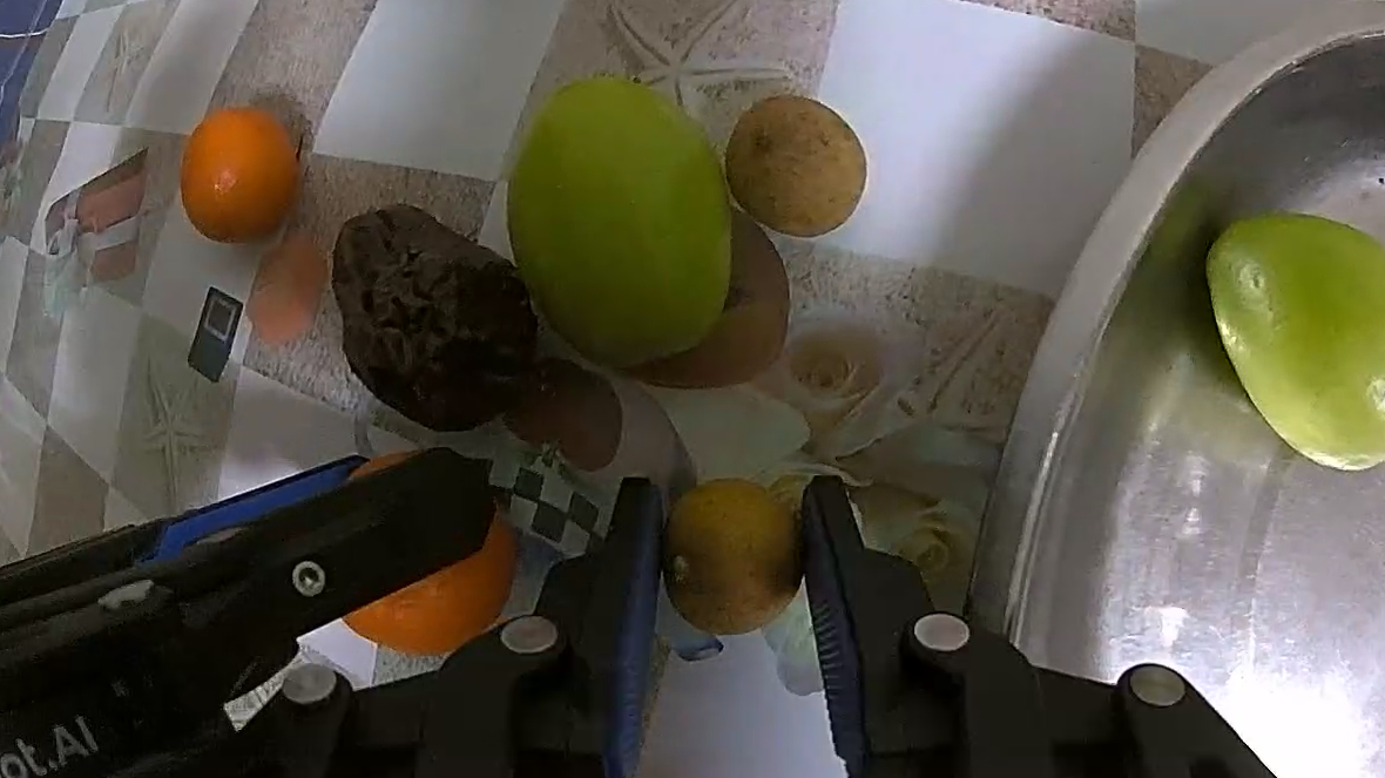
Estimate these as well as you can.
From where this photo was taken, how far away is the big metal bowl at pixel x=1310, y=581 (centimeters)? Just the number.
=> 10.2
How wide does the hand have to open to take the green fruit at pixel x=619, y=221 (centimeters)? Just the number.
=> 3.7
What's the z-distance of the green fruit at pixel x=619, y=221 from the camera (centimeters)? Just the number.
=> 11.1
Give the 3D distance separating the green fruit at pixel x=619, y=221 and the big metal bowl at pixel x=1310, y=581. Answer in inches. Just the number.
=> 5.9
